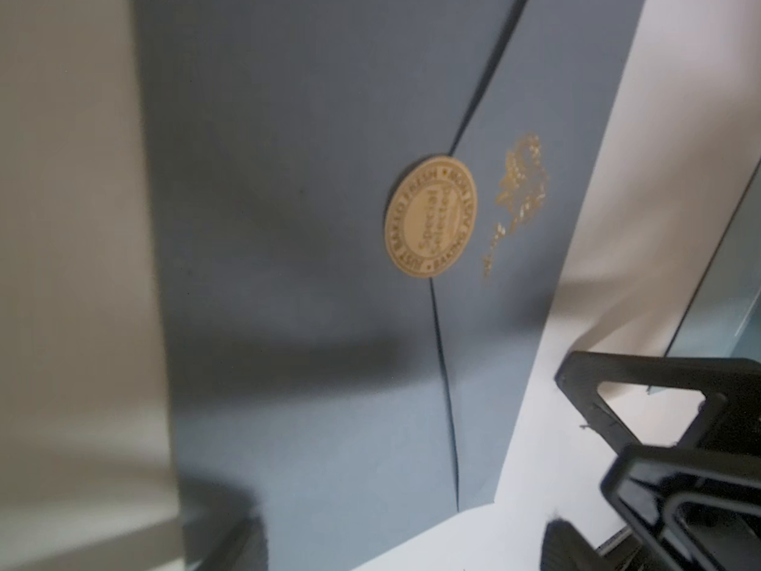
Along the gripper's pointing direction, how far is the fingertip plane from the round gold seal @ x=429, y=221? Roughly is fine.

That'd be 3 centimetres.

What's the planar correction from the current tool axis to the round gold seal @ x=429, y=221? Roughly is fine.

It's 1 centimetre right and 6 centimetres up.

